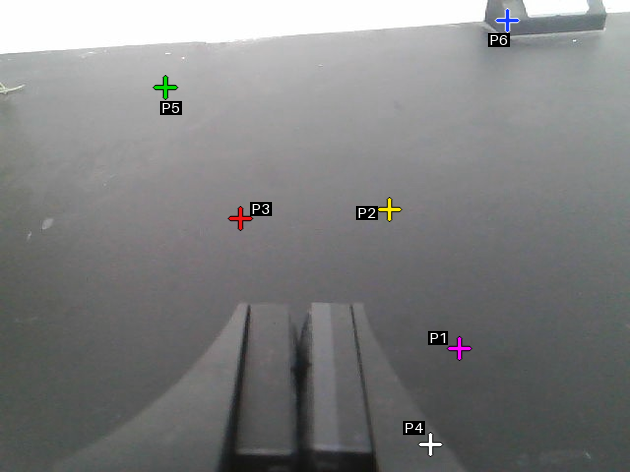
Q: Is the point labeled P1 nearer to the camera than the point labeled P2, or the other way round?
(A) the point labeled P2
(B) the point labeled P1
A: (B)
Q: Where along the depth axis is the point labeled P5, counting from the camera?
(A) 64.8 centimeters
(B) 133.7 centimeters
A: (A)
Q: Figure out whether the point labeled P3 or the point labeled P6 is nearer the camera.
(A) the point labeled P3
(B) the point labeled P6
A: (A)
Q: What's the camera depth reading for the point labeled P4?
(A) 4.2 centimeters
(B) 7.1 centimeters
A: (B)
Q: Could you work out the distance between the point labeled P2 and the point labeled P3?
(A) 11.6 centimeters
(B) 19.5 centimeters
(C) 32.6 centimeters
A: (A)
